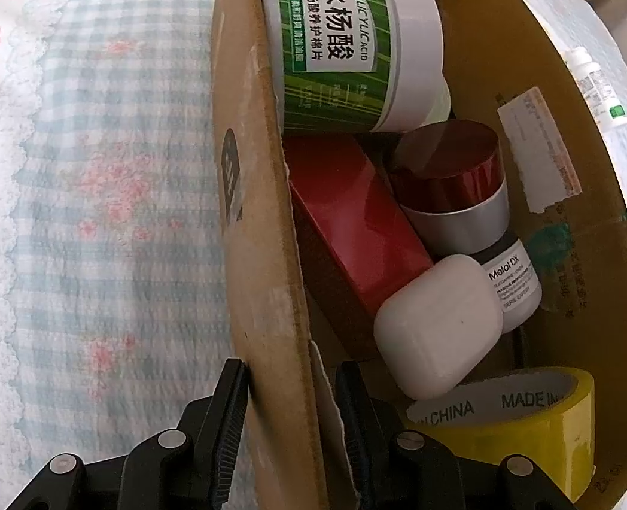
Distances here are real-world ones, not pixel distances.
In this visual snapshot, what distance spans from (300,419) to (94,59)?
8.28 inches

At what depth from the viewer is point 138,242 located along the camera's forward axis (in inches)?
5.93

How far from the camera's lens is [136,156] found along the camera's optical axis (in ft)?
0.518

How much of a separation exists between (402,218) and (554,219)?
99mm

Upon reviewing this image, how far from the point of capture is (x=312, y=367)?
77 millimetres

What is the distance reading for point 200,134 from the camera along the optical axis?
0.564 ft

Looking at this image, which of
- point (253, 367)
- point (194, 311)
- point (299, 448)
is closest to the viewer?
point (299, 448)

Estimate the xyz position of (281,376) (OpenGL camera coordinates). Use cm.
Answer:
(-0.8, -2.9, -8.6)

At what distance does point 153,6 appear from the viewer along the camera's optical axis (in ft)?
0.596

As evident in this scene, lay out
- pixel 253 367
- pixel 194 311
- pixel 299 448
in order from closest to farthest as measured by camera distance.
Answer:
1. pixel 299 448
2. pixel 253 367
3. pixel 194 311

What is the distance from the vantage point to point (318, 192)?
0.461 ft

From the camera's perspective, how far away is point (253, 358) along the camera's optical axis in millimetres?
110

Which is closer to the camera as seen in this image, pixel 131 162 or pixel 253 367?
pixel 253 367

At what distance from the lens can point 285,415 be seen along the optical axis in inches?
3.35

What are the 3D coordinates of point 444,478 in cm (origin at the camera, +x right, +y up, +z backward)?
(2.7, -4.3, -6.0)

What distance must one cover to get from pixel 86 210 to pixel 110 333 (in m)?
0.057

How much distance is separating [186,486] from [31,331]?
115 mm

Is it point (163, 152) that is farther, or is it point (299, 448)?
point (163, 152)

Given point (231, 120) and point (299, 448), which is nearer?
point (299, 448)

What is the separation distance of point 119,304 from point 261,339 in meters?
0.079

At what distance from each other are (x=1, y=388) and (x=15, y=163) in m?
0.109

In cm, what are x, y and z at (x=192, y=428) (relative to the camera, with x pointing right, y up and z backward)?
(-2.9, -4.1, -7.8)

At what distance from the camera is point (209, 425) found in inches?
3.03
